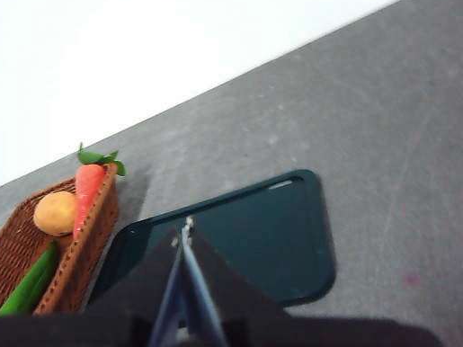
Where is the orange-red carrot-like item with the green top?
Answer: It is in the brown basket on the left.
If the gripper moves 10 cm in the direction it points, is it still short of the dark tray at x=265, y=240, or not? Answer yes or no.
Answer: yes
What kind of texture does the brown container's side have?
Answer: A woven, wicker-like texture
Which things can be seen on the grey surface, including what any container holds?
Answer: A dark tray and a basket holding a carrot-like item, a round tan-orange item and a long green item
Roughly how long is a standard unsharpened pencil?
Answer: About 19 centimetres
